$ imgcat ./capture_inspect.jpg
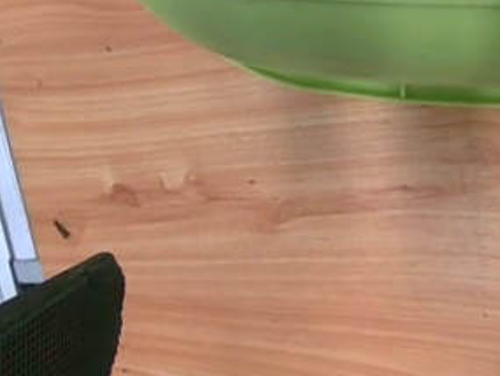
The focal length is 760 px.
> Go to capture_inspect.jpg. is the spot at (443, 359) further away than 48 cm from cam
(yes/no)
no
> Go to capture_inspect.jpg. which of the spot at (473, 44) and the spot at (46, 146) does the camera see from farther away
the spot at (46, 146)
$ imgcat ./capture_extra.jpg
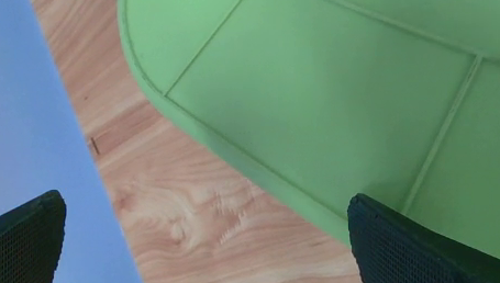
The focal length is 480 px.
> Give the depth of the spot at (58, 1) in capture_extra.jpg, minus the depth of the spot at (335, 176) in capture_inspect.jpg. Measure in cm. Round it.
13 cm
